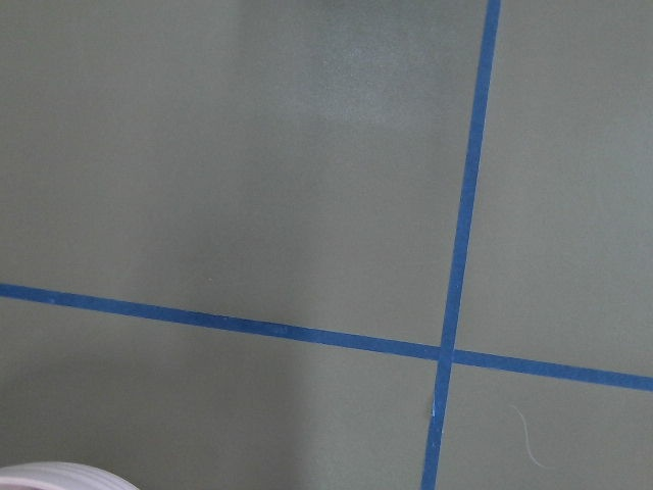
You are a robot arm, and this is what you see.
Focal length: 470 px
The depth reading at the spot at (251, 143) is 35.2 cm.
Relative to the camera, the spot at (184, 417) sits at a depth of 34.0 cm.
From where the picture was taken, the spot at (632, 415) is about 34.1 cm away.
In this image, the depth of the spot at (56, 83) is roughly 35.5 cm.
